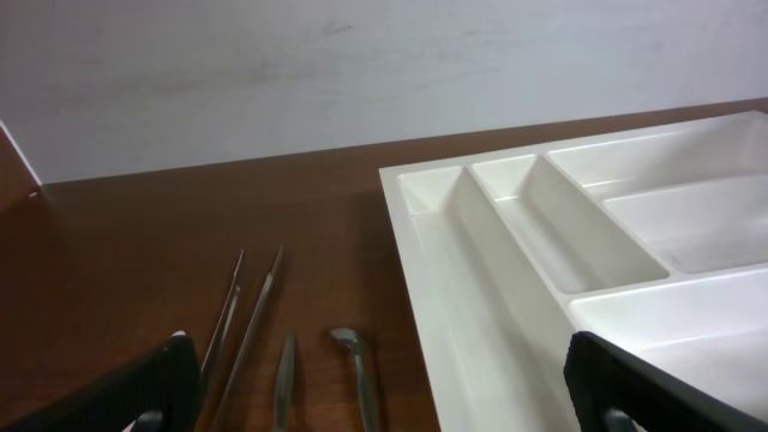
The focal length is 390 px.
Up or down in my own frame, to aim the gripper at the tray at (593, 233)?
down
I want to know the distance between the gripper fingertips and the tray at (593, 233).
300 mm
